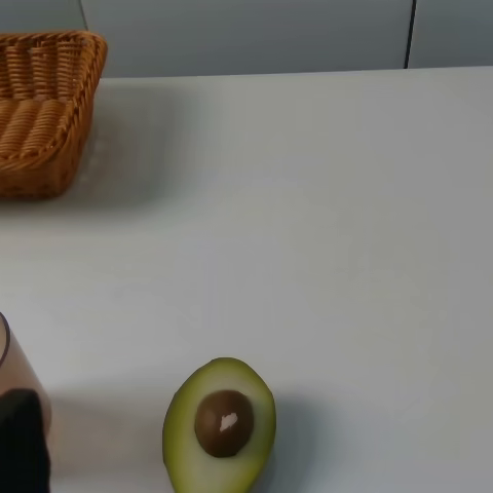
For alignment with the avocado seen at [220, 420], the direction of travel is left.
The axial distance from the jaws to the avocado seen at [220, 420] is 186 mm.
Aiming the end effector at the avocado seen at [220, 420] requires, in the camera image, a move down.
